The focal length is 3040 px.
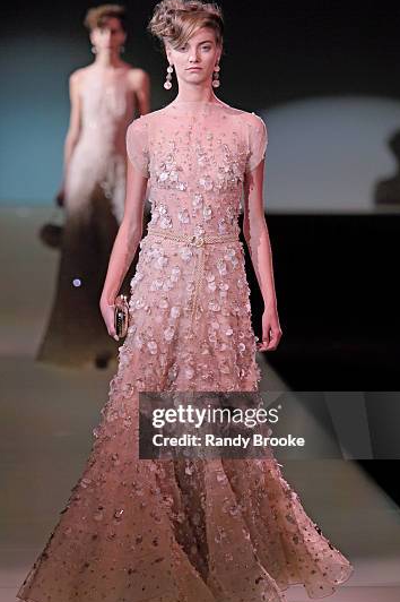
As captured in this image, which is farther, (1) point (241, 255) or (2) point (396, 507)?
(2) point (396, 507)

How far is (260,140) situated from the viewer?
26.6 ft

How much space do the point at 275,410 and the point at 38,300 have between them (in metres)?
0.85

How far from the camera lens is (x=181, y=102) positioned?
8.13 meters

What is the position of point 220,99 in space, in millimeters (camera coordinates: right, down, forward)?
(59, -567, 8564)

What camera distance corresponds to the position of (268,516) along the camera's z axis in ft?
26.7

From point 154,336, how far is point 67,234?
3.46 feet

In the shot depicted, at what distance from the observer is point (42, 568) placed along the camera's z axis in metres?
7.83

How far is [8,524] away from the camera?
9.10m

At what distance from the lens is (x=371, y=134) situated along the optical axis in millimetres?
9034

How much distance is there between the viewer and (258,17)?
8.71 meters

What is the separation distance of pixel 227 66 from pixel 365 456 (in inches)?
56.5

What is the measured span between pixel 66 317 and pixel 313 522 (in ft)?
3.12

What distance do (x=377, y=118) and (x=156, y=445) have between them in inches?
56.2

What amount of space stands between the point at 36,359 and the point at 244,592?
1711 mm

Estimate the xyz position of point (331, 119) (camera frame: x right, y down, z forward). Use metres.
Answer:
(0.39, -0.53, 8.96)

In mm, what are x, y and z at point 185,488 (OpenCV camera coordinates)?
(-38, 497, 8092)

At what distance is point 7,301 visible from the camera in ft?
30.0

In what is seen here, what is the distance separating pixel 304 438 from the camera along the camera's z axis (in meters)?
9.03
